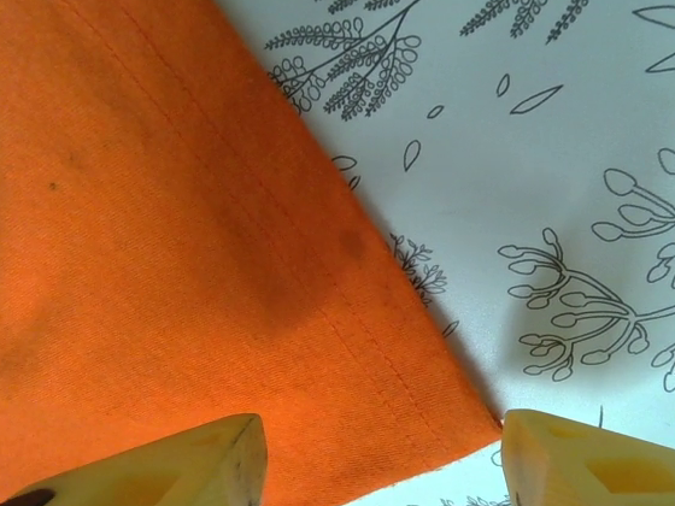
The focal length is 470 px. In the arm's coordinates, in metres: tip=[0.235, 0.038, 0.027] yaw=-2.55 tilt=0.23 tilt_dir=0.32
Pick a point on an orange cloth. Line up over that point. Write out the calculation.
Orange cloth: pixel (191, 272)
Spot straight below the gripper: (399, 381)
Gap right in the image ~ -0.047 m
Gap up in the image ~ 0.025 m
Image right, in the arm's axes = (cos(yaw), sin(yaw)) = (cos(-2.55), sin(-2.55)) = (-0.830, -0.558)
Image up, in the arm's axes = (-sin(yaw), cos(yaw)) = (0.558, -0.830)
Move = gap right * image right + gap up * image up = -0.047 * (-0.830, -0.558) + 0.025 * (0.558, -0.830) = (0.053, 0.005) m
New position = tip + move = (0.235, 0.038) + (0.053, 0.005) = (0.288, 0.043) m
Distance to move = sqrt(0.053**2 + 0.005**2) = 0.053 m
Already lined up (within 0.02 m)? 0.053 >= 0.02, so no
